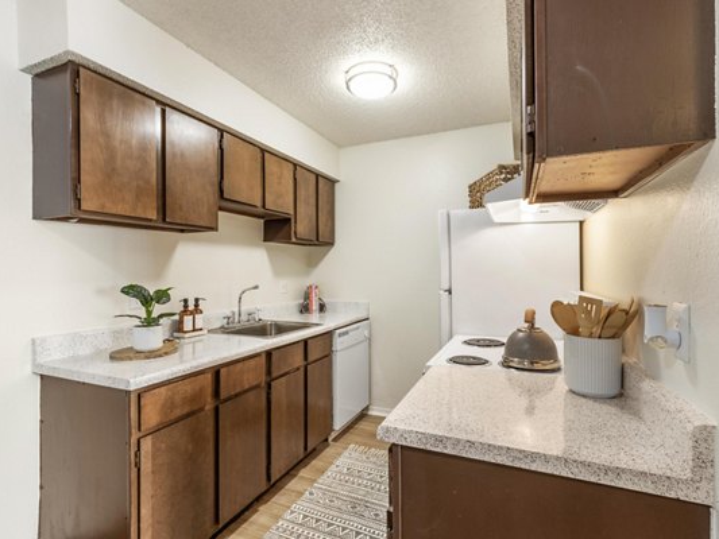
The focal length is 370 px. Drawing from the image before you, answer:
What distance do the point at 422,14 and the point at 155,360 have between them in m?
1.96

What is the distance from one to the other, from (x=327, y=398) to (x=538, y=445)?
2.12 metres

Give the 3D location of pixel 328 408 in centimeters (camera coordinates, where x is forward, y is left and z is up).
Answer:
(273, 23, -103)

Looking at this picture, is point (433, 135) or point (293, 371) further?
point (433, 135)

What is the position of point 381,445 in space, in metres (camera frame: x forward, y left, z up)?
(2.72, -0.16, -1.29)

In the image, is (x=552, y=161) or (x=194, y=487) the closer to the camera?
(x=552, y=161)

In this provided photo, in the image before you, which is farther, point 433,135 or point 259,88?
point 433,135

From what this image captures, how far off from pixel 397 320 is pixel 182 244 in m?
1.84

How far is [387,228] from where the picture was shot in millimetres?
3333

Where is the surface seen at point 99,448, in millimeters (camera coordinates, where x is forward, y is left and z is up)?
(1431, 1007, -691)

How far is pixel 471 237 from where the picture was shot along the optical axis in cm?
230

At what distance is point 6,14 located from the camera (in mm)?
1507

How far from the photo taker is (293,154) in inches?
110

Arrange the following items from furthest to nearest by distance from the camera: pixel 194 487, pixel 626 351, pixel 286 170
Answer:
pixel 286 170 → pixel 194 487 → pixel 626 351

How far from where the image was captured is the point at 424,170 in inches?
126

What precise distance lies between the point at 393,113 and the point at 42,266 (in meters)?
2.30

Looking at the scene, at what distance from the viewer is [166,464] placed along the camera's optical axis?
4.90 feet

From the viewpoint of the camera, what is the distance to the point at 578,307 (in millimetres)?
1119

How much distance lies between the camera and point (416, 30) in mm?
1814

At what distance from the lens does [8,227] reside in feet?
4.94

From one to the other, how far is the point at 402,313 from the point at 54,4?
279cm

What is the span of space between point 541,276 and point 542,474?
1587 millimetres

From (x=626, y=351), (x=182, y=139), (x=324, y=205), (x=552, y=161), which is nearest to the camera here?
(x=552, y=161)
